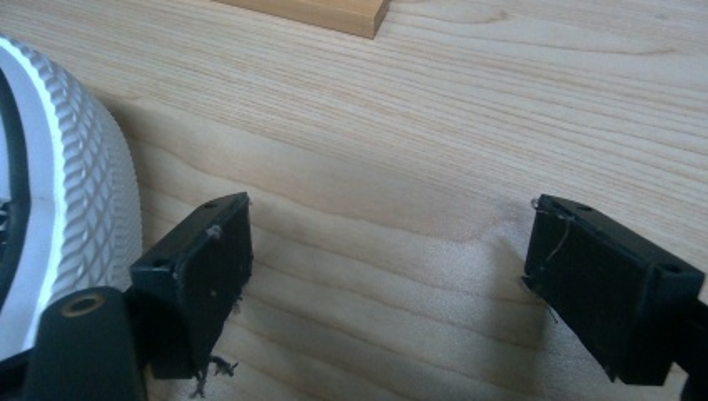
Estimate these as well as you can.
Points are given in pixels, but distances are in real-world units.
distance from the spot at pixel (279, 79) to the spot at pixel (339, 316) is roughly 9.0cm
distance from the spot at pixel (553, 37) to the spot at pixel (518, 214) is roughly 8.6cm
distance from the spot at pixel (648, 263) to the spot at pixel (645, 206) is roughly 6.6cm
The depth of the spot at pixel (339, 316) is 9.7cm.
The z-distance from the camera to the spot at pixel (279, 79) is 13.7cm.
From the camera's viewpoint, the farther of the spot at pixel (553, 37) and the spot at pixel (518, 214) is the spot at pixel (553, 37).
